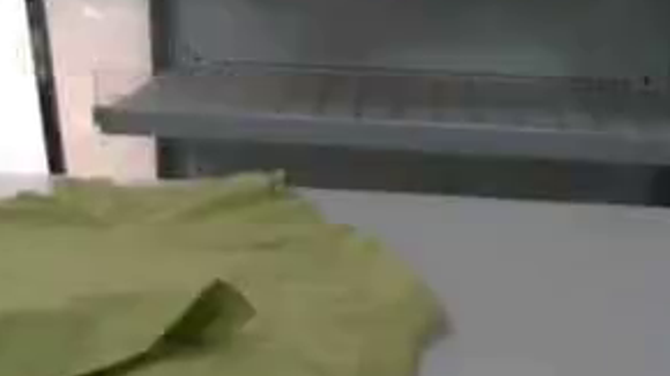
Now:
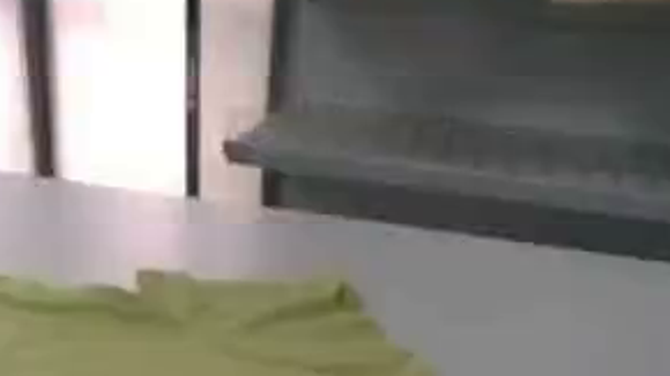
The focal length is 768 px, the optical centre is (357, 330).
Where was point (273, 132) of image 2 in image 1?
[160, 92]
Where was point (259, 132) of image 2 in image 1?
[143, 94]
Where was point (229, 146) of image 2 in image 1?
[103, 115]
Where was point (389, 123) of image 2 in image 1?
[292, 75]
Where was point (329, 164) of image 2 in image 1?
[220, 126]
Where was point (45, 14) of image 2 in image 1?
out of view
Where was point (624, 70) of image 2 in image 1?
out of view
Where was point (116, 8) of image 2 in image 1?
out of view
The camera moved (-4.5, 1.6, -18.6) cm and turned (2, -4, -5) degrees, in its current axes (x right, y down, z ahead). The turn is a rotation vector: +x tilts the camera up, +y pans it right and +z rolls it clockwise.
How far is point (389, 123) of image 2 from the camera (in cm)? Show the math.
In image 1: (292, 75)
Lens distortion: small
With the camera's turn undone = (292, 75) rotated by (-2, 4, 5) degrees = (367, 103)
Shift in x = 367 - 389 = -22 px
Pixels from centre = 367 - 357 = 10 px
Depth = (focal length * move right - pixels from centre * move ahead) / shift = (768 * (-4.5) - 10 * (-18.6)) / (-22) = (-3456 - (-186)) / (-22) = -3270 / (-22) = 148.6 cm
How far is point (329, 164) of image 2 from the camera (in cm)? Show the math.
In image 1: (220, 126)
Lens distortion: small
With the camera's turn undone = (220, 126) rotated by (-2, 4, 5) degrees = (292, 148)
Shift in x = 292 - 329 = -37 px
Pixels from centre = 292 - 357 = -65 px
Depth = (focal length * move right - pixels from centre * move ahead) / shift = (768 * (-4.5) - (-65) * (-18.6)) / (-37) = (-3456 - 1209) / (-37) = -4665 / (-37) = 126.1 cm
